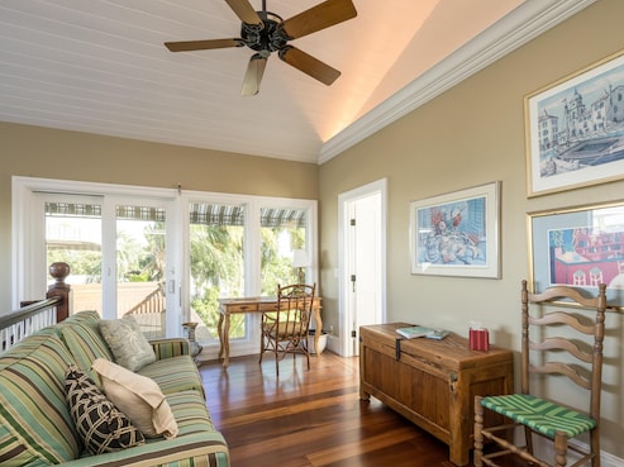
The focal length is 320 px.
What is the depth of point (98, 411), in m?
1.199
